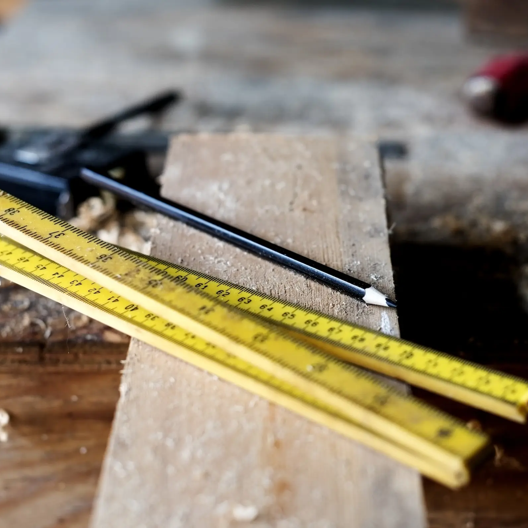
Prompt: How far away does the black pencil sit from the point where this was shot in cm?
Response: 47.6 cm

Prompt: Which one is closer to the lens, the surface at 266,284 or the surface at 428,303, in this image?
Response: the surface at 266,284

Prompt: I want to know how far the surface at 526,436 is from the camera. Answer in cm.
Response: 53.9 cm

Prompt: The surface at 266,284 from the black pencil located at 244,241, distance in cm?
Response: 2.8 cm

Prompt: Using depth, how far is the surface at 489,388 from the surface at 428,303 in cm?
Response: 13.7 cm

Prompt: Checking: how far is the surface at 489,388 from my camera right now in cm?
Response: 40.2 cm

